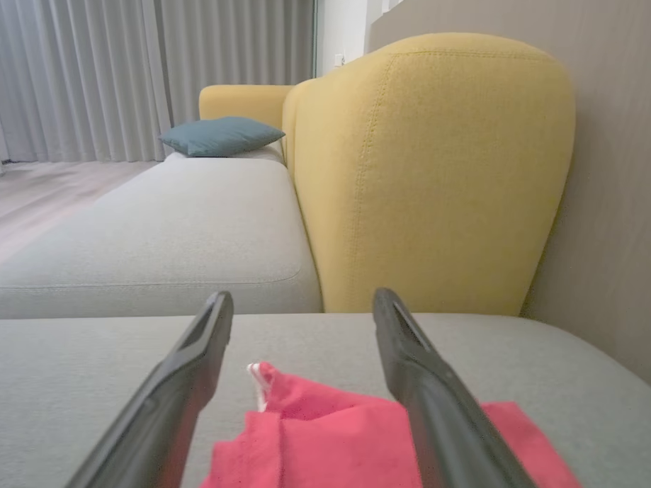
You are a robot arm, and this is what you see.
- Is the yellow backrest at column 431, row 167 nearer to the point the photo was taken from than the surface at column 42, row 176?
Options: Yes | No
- Yes
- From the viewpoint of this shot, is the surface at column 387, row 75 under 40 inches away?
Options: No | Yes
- Yes
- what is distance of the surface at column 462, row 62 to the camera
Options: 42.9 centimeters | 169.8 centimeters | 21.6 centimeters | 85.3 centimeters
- 42.9 centimeters
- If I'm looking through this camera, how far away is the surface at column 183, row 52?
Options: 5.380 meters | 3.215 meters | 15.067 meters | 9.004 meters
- 3.215 meters
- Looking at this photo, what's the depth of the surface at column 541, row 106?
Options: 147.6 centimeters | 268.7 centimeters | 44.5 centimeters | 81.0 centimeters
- 44.5 centimeters
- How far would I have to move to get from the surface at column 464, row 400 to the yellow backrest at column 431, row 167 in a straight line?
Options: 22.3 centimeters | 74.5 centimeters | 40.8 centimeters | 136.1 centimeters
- 40.8 centimeters
